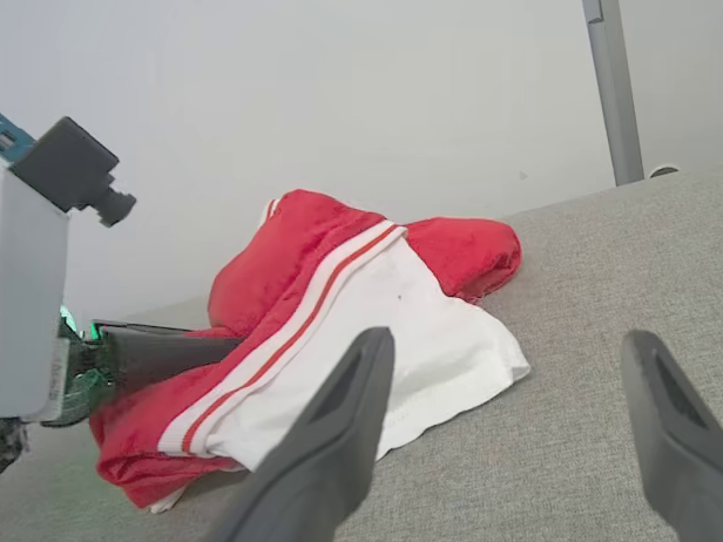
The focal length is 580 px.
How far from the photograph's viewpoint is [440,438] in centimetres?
25.7

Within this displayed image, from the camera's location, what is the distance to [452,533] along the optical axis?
0.218m

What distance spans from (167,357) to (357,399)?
0.755 feet

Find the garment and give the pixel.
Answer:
(338, 330)

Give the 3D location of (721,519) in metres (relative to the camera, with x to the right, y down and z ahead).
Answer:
(0.044, 0.031, 0.065)

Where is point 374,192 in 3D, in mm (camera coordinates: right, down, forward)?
(16, -88, 670)

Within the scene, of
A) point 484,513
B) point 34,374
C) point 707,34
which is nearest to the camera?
point 484,513

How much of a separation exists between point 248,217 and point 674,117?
19.69 inches

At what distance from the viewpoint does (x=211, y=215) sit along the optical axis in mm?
716

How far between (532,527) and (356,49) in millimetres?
506

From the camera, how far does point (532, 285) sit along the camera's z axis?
12.84 inches

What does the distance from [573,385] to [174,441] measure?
0.546 feet

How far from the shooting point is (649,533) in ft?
0.605

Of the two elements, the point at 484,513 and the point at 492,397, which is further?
the point at 492,397

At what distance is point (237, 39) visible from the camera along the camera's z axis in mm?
609

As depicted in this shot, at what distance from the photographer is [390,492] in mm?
245

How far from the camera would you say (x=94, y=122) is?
67.7 cm

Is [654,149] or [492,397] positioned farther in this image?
[654,149]

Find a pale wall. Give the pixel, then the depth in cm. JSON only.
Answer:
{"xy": [221, 0], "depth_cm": 59.3}

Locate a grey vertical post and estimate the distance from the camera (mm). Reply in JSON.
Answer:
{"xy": [598, 24], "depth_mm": 547}
